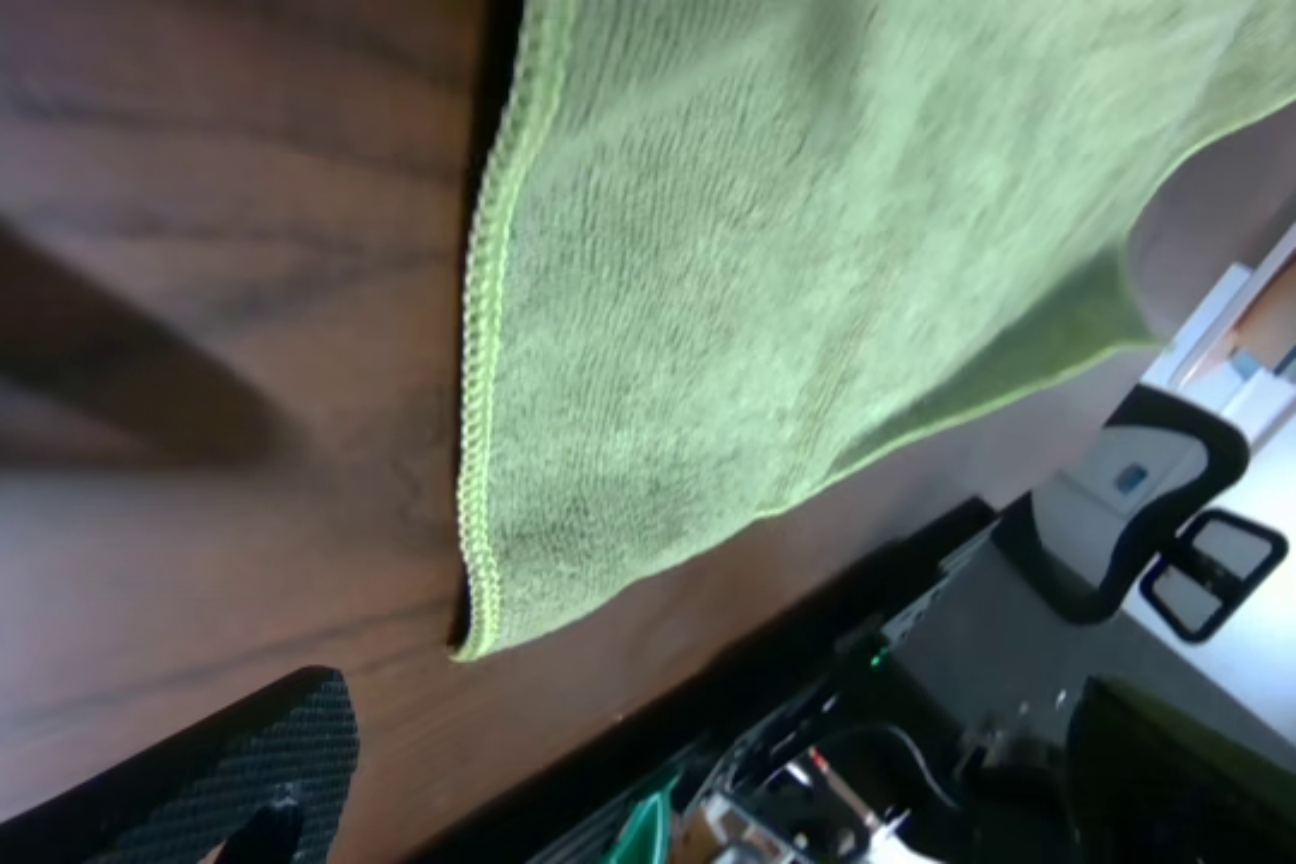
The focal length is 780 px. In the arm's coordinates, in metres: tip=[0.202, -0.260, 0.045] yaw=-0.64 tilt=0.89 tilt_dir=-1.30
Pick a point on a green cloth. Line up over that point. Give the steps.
Green cloth: at (817, 188)
Where the gripper would land: (431, 426)
Offset right in the image ≈ 0.085 m
Offset up in the image ≈ 0.003 m
Image right, in the arm's axes = (cos(yaw), sin(yaw)) = (cos(-0.64), sin(-0.64)) = (0.802, -0.597)
Image up, in the arm's axes = (-sin(yaw), cos(yaw)) = (0.597, 0.802)
Move = offset right × image right + offset up × image up = 0.085 × (0.802, -0.597) + 0.003 × (0.597, 0.802) = (0.070, -0.048) m
Target = tip + move = (0.202, -0.260) + (0.070, -0.048) = (0.272, -0.308) m
Length of the move = √(0.070² + (-0.048)²) = 0.085 m
Already lined up (within 0.02 m)? 0.085 ≥ 0.02, so no
